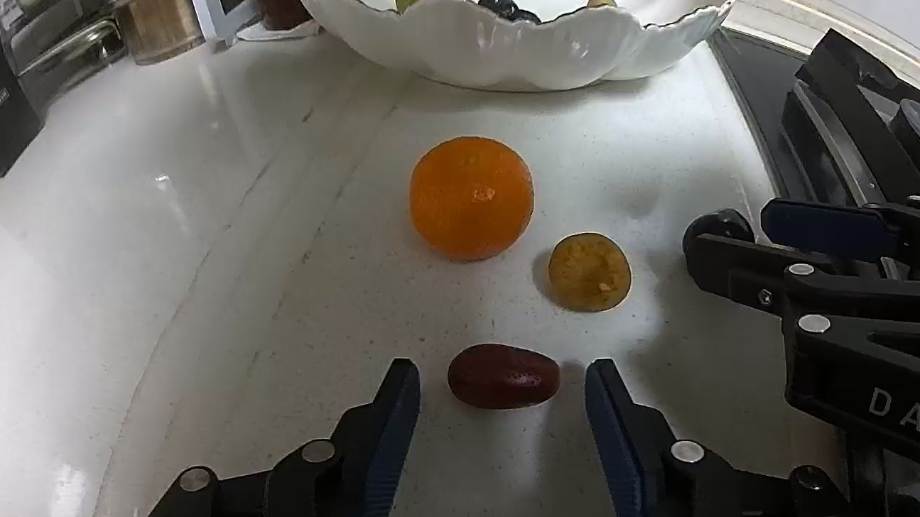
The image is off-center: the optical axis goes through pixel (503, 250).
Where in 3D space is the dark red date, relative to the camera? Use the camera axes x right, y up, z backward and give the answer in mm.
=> [0, -33, -120]
